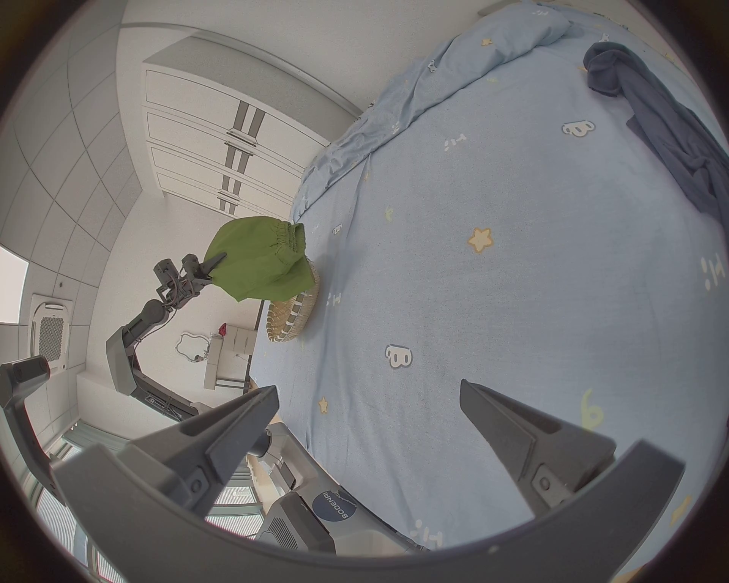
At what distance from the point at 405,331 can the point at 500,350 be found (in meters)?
0.138

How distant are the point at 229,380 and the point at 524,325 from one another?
3.925m

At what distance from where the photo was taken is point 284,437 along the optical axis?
17.80 inches

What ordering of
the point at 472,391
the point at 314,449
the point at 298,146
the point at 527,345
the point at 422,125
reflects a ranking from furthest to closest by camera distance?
the point at 298,146, the point at 422,125, the point at 314,449, the point at 527,345, the point at 472,391

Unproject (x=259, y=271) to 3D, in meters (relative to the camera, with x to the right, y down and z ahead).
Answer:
(-0.233, -0.046, 0.410)

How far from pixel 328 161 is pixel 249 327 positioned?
3.203 m

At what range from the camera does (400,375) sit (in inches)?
10.69

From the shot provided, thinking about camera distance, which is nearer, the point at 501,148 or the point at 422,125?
the point at 501,148

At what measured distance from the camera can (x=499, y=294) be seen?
0.199m

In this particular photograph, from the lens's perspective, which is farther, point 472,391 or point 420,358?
point 420,358

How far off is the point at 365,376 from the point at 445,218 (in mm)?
295

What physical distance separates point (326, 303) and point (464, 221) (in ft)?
1.204

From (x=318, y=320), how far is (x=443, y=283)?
0.347 m

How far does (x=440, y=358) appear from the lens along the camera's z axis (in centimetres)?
23.3

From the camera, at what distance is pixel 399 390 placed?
26.3 centimetres

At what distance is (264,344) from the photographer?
901 millimetres

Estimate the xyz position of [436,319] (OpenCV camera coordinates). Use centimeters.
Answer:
(9.9, 3.6, 25.5)

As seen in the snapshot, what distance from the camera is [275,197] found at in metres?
1.694

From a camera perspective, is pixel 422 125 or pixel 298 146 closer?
pixel 422 125

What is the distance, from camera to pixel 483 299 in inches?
8.34

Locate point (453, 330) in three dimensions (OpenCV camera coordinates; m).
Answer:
(0.112, 0.047, 0.232)

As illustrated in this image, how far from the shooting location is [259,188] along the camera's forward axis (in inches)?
61.72

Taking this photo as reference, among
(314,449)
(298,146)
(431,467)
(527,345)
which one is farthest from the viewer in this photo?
(298,146)
